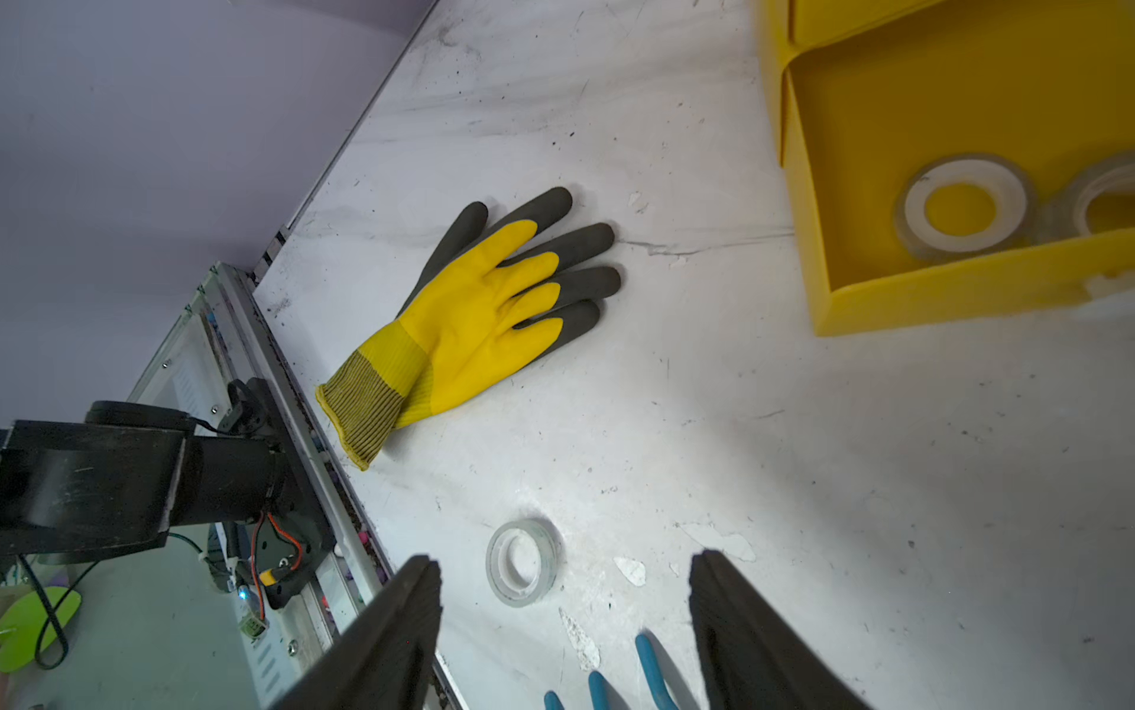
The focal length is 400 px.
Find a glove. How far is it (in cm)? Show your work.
Position in the image: (490, 312)
Opposite edges: (317, 399), (600, 223)
Span in pixels = sqrt((600 - 317)^2 + (399 - 223)^2) = 333 px
True span ≈ 23.6 cm
Distance = focal length * true span / span in pixels = 400 * 23.6 / 333 = 28.3 cm
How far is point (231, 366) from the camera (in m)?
0.439
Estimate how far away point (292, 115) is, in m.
0.474
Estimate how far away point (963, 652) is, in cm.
15.2
